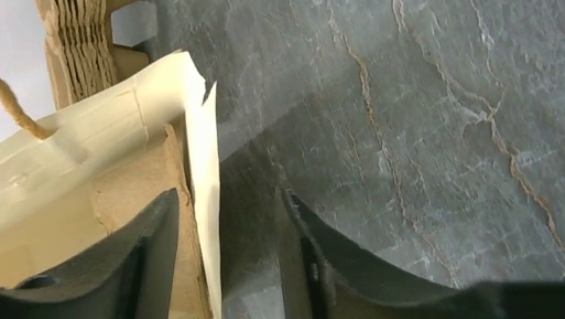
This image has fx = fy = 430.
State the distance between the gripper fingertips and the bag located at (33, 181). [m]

Roughly 0.089 m.

